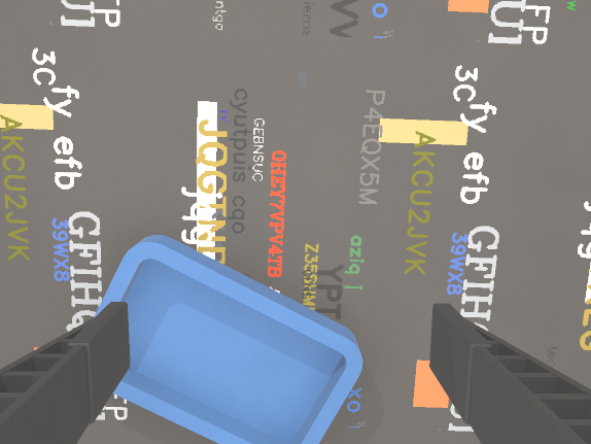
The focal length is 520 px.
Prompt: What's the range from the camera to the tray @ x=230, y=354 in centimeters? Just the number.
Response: 24.5

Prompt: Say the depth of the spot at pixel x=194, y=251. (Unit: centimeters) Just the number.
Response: 23.5

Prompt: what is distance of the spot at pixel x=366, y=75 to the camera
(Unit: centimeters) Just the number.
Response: 22.7

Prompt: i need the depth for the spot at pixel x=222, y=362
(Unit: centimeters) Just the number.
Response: 24.5

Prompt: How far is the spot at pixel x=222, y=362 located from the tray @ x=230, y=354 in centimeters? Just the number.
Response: 0.5

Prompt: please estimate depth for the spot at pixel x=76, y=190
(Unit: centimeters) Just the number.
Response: 23.2

